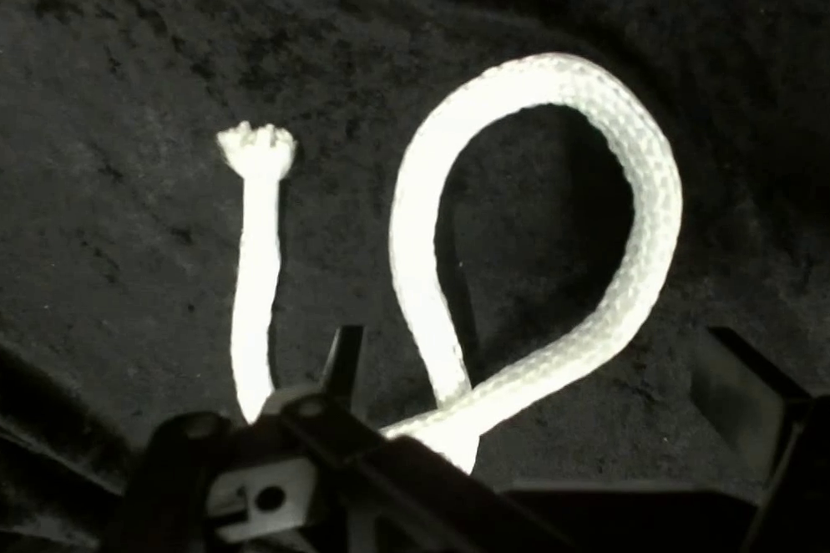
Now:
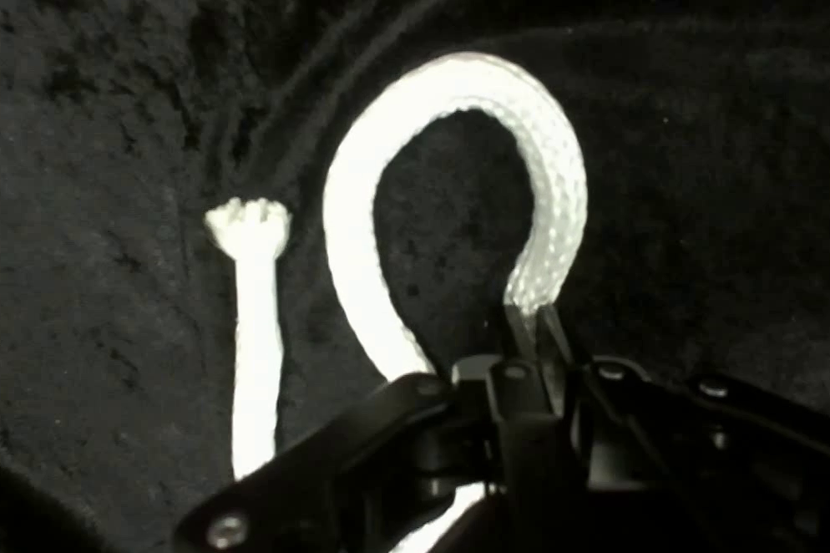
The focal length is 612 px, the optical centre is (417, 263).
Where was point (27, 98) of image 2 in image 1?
[15, 14]
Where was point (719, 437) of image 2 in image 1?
on the gripper
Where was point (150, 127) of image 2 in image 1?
[133, 52]
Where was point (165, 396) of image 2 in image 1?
[143, 291]
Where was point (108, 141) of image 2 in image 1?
[92, 62]
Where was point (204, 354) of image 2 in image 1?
[178, 258]
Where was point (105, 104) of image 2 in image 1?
[90, 27]
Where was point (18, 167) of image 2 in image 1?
[7, 77]
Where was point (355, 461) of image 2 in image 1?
on the gripper
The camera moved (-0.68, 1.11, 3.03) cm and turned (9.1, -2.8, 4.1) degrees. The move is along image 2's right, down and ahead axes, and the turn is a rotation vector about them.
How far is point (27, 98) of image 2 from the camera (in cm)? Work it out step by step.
Match in image 1: (15, 14)
Lens distortion: small
Without the rotation = (15, 14) rotated by (-9.1, 2.8, -4.1) degrees = (61, 152)
Disparity in y = 152 - 98 = 54 px
Pixels from centre = 152 - 263 = -111 px
Depth = (focal length * move down - pixels from centre * move ahead) / disparity = (612 * 1.11 - (-111) * 3.03) / 54 = (679.32 - (-336.33)) / 54 = 1015.65 / 54 = 18.8 cm
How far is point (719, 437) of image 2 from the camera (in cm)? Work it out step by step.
Match in image 1: it moves with the camera, so can't triangulate
Estimated depth ≈ 11.2 cm
